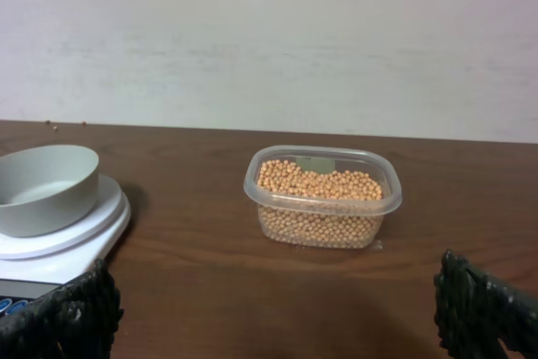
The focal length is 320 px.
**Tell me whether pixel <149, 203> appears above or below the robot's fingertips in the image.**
Above.

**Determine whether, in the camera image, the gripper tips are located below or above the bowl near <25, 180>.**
Below.

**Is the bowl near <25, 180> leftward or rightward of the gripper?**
Left.

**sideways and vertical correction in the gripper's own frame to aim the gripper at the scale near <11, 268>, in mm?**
235 mm to the left / 123 mm down.

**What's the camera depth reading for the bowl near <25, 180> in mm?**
353 mm.

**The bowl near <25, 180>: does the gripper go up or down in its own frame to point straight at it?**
Down.

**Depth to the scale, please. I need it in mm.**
288 mm.

